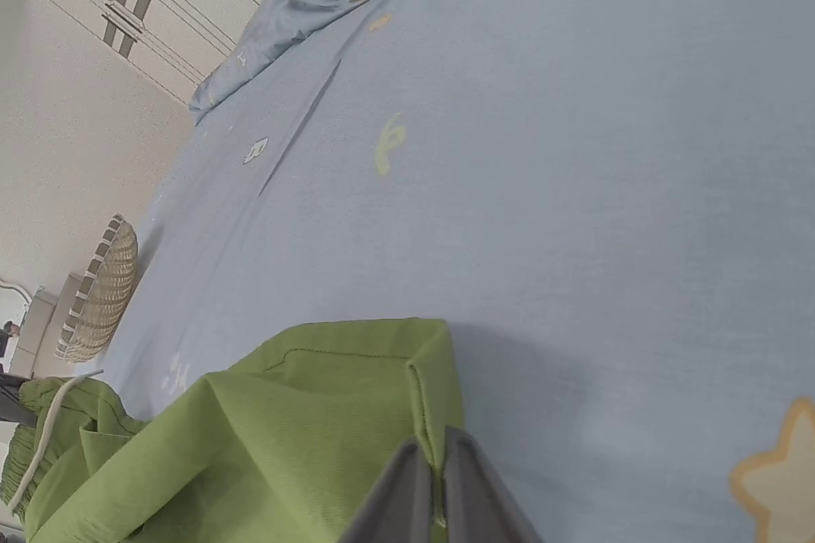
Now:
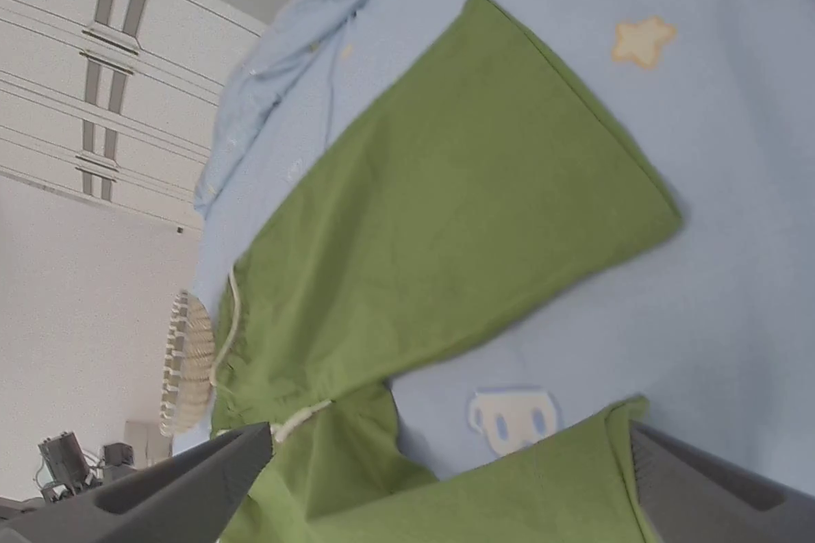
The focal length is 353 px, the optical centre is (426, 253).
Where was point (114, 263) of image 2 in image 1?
[108, 120]
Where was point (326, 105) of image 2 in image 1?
[319, 88]
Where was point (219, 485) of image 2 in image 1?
on the gripper
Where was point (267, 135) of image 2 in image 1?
[271, 74]
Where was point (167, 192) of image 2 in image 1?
[183, 71]
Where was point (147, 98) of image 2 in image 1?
out of view
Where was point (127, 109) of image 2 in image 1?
out of view
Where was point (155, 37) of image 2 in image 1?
out of view
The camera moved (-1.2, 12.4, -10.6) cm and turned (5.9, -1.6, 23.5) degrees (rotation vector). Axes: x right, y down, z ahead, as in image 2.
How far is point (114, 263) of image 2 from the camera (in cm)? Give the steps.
Match in image 1: (108, 120)
Lens distortion: too large to triangulate
Depth by eye ≈ 184.4 cm
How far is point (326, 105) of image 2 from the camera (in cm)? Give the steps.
Match in image 1: (319, 88)
Lens distortion: too large to triangulate
Depth by eye ≈ 44.8 cm
